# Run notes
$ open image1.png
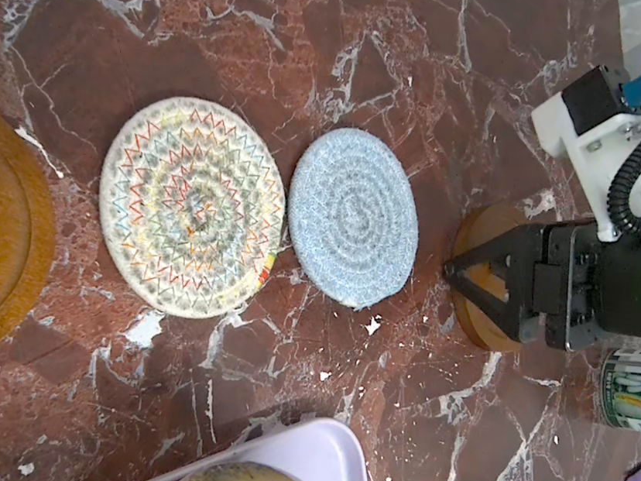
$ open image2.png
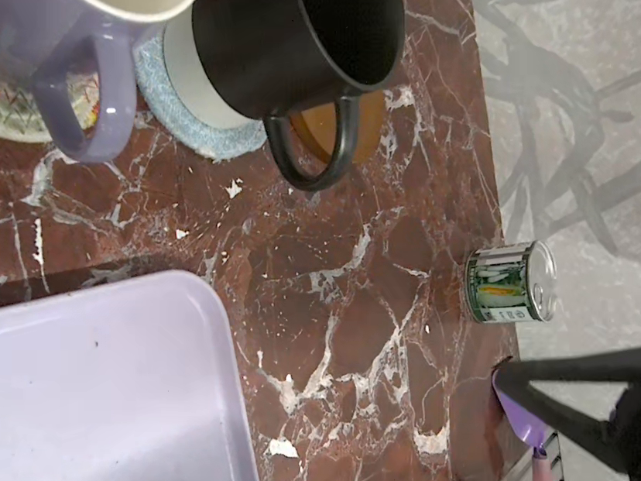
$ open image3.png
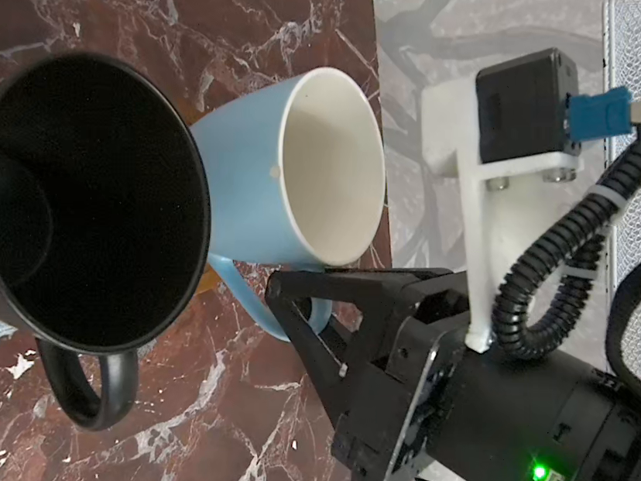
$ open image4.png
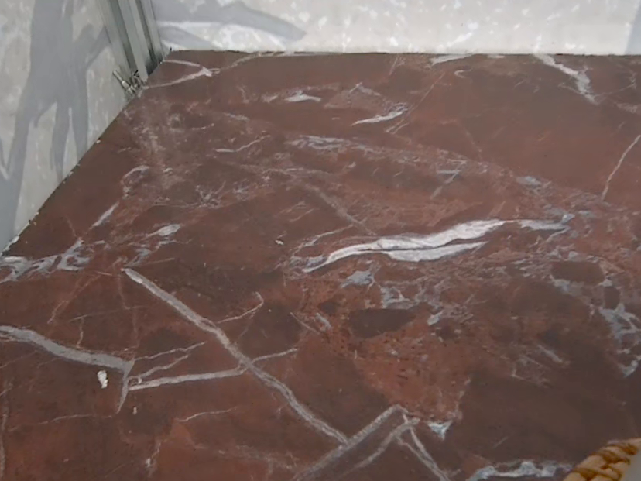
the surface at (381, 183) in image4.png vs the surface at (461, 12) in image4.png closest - the surface at (381, 183) in image4.png
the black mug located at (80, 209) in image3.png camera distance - 0.23 m
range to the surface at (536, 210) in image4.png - 0.27 m
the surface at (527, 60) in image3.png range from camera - 0.18 m
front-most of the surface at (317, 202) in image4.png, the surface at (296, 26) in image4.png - the surface at (317, 202) in image4.png
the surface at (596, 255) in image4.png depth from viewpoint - 0.25 m
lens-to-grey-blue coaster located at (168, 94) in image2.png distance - 0.29 m
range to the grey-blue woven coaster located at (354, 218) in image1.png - 0.34 m
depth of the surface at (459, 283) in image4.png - 0.24 m
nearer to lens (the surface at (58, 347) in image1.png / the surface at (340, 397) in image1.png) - the surface at (58, 347) in image1.png
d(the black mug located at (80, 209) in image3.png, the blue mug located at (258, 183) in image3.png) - 0.08 m
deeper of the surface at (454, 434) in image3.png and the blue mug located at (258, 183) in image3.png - the blue mug located at (258, 183) in image3.png
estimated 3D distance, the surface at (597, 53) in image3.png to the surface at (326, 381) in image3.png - 0.44 m
